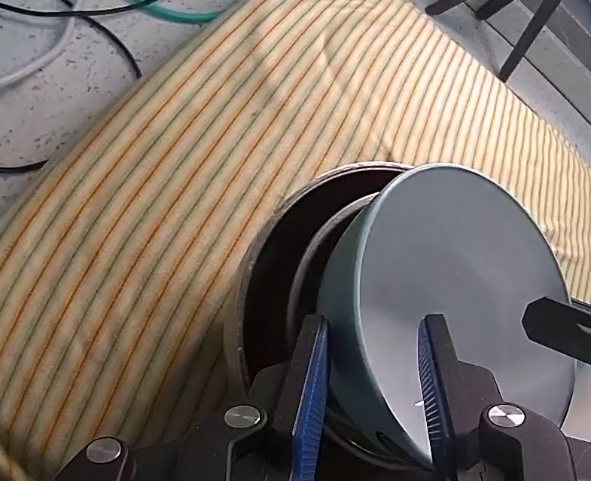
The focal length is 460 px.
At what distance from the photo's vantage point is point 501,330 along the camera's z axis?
0.544 ft

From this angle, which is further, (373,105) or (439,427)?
(373,105)

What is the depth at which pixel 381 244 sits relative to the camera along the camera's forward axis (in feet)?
0.505

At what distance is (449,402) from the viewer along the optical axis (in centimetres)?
8.2

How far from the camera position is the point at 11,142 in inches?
8.45

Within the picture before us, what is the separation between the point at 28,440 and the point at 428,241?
18.3 cm

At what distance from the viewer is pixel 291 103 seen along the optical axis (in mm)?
262

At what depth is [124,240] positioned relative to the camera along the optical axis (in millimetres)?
200

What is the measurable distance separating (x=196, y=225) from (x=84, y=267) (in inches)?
2.27

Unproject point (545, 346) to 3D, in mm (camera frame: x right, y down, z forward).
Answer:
(96, 44, 158)

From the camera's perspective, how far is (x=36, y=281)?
0.177m

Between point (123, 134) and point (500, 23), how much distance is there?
461mm

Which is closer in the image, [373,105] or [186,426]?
[186,426]

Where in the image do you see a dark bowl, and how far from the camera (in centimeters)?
(266, 257), 15.1 centimeters

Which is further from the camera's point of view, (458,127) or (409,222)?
(458,127)

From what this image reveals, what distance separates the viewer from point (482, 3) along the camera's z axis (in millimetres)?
453

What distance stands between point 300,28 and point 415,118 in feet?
0.334

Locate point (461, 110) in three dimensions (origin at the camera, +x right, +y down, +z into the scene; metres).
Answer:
(0.127, -0.101, 0.331)
